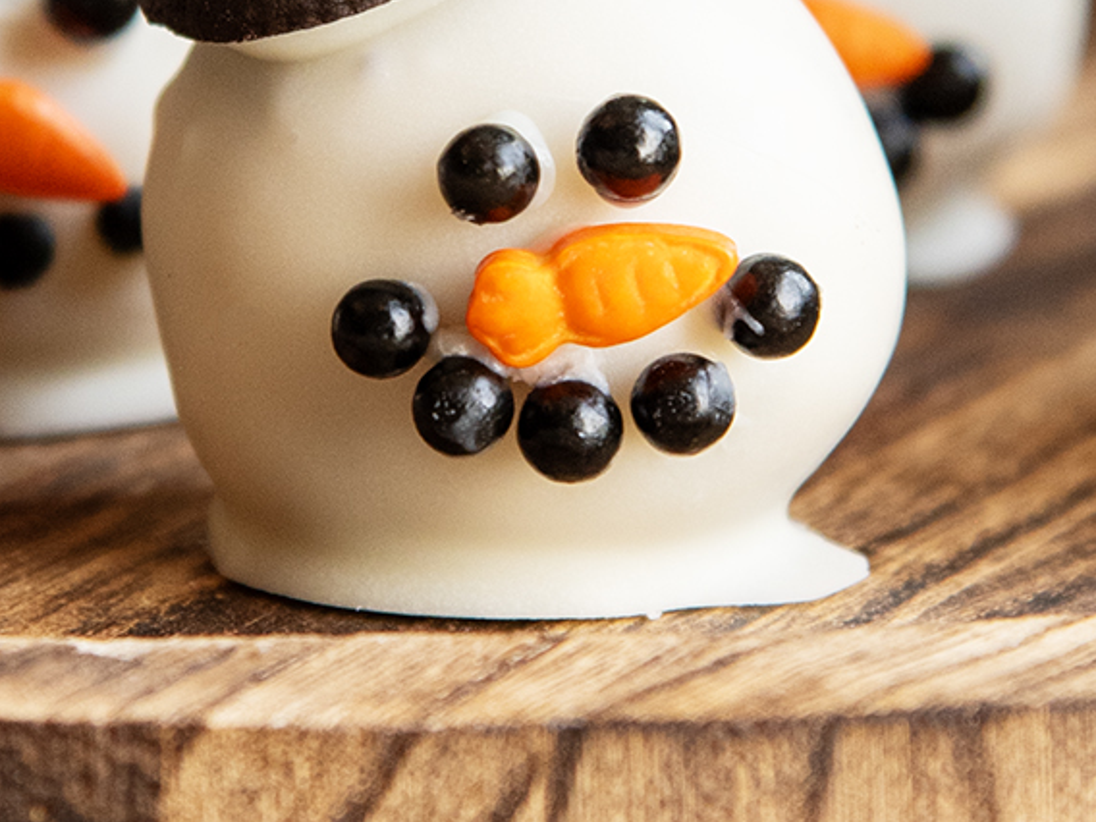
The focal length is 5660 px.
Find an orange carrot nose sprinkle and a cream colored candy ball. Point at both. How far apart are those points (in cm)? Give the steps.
Orange carrot nose sprinkle: pixel (593, 288), depth ≈ 32.9 cm
Cream colored candy ball: pixel (379, 209), depth ≈ 33.3 cm
Offset across the image ≈ 1.3 cm
Depth offset = 33.3 − 32.9 = 0.4 cm
Total distance = √(offset across the image² + depth offset²) = √(1.3² + 0.4²) = 1.4 cm
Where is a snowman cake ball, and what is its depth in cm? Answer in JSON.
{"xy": [454, 109], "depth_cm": 33.4}
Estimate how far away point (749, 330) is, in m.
0.334
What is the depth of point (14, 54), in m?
0.369
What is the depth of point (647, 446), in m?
0.333
